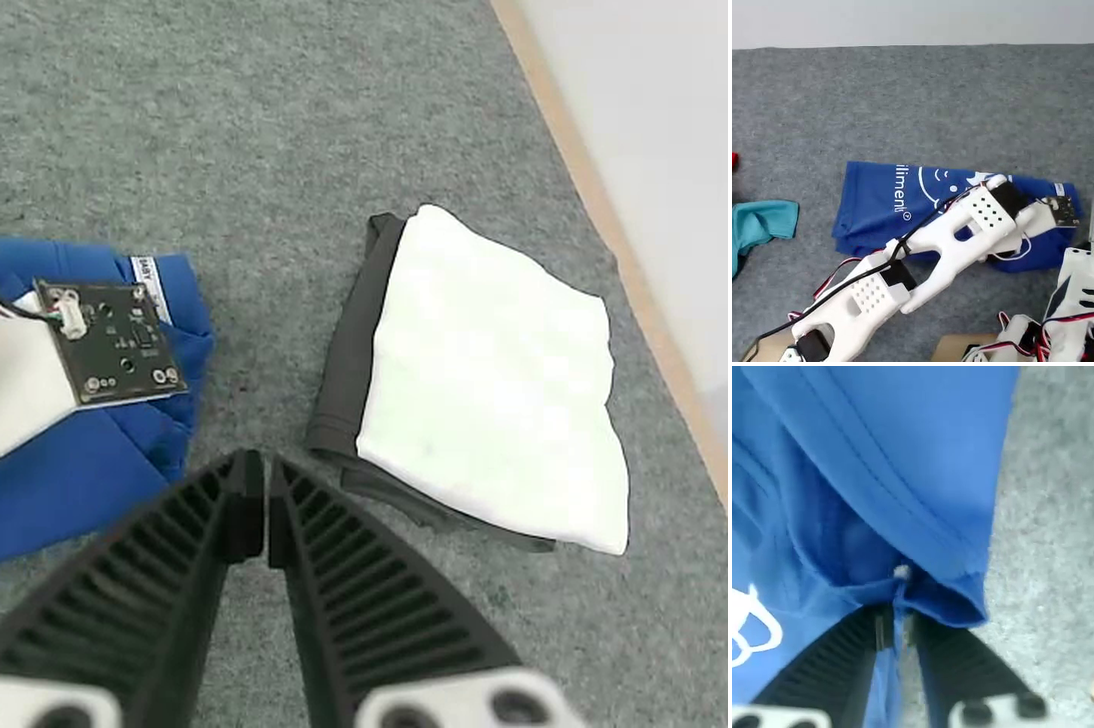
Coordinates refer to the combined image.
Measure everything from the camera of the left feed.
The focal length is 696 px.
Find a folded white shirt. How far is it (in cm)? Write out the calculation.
Pixel: (482, 373)
Edge pixels: (373, 342), (604, 403)
Size in the image = √((604 - 373)² + (403 - 342)²) = 239 px
True size ≈ 13.8 cm
Distance = focal length × true size / size in the image = 696 × 13.8 / 239 = 40.2 cm
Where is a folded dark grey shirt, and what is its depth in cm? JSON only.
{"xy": [342, 373], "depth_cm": 36.7}
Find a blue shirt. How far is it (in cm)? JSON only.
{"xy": [96, 466], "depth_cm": 28.7}
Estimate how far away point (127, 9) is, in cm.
43.7
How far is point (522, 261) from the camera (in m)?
0.420
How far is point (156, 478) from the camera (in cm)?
30.0
